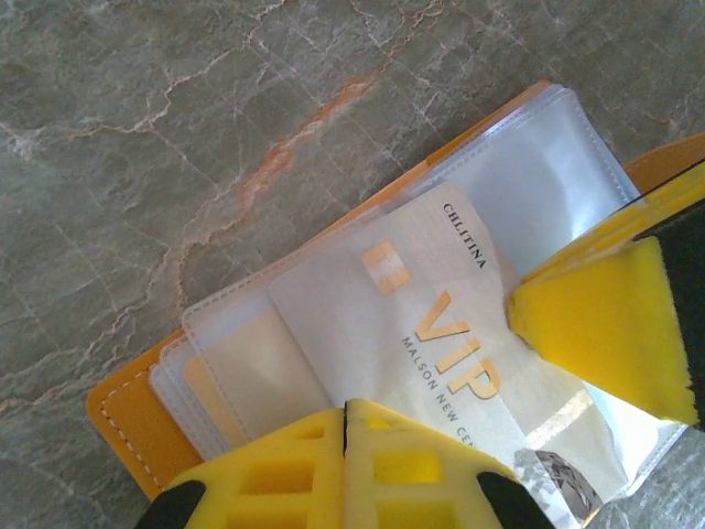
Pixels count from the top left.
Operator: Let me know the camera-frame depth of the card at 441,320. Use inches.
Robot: 4.1 in
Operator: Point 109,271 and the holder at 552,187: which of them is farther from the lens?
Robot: the holder at 552,187
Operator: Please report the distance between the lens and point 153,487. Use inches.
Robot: 3.6 in
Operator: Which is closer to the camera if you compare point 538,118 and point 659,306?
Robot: point 659,306
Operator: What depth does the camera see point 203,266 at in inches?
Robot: 4.1 in
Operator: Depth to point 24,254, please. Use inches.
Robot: 3.6 in
